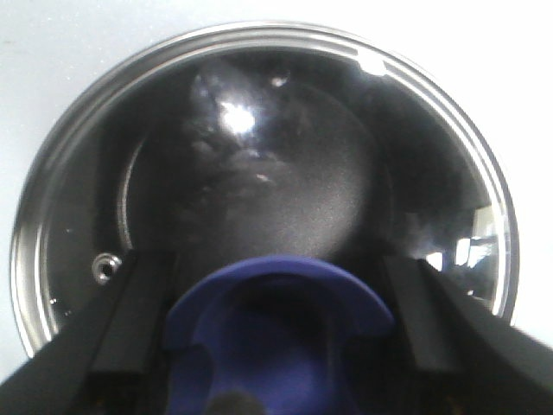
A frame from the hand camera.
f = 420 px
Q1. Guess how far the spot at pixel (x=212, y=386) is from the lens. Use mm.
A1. 104 mm

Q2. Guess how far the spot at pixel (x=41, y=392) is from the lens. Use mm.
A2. 66 mm

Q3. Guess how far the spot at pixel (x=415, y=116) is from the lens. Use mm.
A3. 170 mm

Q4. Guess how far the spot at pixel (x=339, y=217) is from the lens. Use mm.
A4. 226 mm

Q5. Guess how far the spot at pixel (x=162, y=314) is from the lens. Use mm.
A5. 90 mm

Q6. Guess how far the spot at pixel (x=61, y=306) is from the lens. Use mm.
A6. 156 mm

